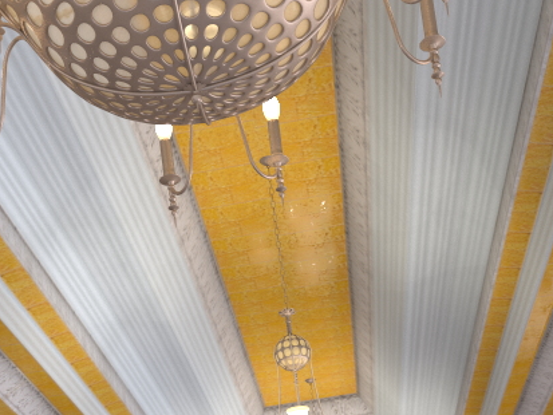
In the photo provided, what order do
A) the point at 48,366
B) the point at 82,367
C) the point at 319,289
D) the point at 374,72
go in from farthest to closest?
1. the point at 319,289
2. the point at 82,367
3. the point at 48,366
4. the point at 374,72

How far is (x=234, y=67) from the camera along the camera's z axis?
8.25ft

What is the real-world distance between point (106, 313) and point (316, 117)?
1757 millimetres

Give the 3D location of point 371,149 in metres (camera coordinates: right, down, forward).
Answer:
(0.51, -0.29, 6.61)

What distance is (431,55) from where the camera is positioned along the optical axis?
8.75 ft

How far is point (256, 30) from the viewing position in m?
2.46

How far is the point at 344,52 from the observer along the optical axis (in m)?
6.08

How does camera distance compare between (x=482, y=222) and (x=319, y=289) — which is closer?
(x=482, y=222)

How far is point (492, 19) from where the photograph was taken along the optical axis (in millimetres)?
5232

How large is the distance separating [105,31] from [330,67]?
156 inches

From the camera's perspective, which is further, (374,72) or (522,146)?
(374,72)

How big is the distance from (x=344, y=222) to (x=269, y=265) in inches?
28.3

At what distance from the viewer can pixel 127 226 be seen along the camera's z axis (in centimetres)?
652

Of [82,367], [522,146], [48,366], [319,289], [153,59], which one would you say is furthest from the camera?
[319,289]

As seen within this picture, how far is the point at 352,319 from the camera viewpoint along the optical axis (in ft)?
30.6

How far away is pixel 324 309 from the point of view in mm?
9124

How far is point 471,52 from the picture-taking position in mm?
5459

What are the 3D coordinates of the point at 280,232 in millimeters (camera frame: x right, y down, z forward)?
(26, 164, 7865)

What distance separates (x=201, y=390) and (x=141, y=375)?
2.67 feet

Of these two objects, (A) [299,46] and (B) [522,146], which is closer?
(A) [299,46]

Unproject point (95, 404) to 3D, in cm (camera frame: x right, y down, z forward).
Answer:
(-122, 127, 772)

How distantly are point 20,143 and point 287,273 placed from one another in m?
3.23

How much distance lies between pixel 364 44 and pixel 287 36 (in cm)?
336
